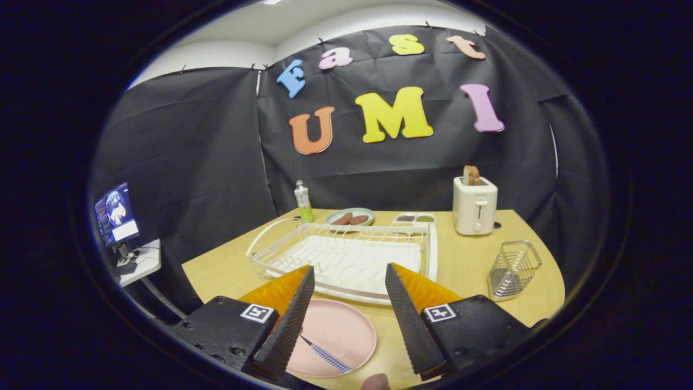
- farther item, the spot at x=371, y=135 vs the spot at x=418, y=239: The spot at x=371, y=135.
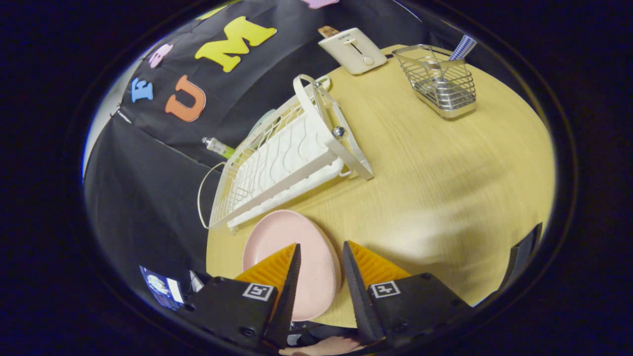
- farther item, the spot at x=266, y=96 vs the spot at x=427, y=118: The spot at x=266, y=96.
